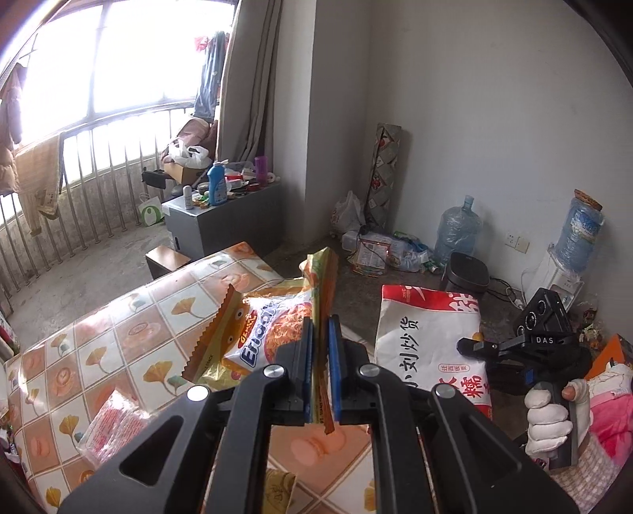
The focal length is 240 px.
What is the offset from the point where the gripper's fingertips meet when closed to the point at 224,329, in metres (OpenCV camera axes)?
(-0.061, 0.007, 0.018)

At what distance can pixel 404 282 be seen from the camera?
4.081 ft

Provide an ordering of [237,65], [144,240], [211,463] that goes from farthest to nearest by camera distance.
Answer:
1. [144,240]
2. [237,65]
3. [211,463]

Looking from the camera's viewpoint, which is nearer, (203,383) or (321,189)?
(203,383)

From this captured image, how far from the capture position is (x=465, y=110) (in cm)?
102.0

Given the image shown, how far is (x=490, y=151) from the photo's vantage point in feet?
3.420

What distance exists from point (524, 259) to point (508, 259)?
0.126 m

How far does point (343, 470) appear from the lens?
18.4 cm

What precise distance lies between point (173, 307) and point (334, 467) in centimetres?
34.6

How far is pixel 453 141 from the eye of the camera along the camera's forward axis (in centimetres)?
116.6

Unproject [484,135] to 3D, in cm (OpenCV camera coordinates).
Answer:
(98.1, -77.2, 102.3)

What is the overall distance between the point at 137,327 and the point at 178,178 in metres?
1.343

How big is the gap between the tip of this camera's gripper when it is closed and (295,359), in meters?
0.051

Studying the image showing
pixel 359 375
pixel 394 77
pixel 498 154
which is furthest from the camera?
pixel 394 77

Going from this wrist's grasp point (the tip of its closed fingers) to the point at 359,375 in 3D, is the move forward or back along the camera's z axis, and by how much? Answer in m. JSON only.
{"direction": "back", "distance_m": 0.059}

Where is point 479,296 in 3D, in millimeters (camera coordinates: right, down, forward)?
(784, 144, 981)

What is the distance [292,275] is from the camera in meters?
1.248

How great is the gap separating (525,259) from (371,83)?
155.8 cm

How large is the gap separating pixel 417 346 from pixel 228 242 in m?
1.034

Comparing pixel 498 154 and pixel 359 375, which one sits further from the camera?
pixel 498 154

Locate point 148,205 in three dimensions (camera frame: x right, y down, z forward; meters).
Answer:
(-1.464, -0.531, 1.702)

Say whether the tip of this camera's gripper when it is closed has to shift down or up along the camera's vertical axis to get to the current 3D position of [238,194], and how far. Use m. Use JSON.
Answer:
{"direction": "up", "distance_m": 0.376}

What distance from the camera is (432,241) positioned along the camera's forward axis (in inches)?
60.98

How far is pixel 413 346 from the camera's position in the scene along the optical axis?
0.652 ft

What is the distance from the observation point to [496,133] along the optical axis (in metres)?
0.966

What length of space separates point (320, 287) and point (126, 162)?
2.261 metres

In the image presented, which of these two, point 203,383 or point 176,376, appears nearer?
point 203,383
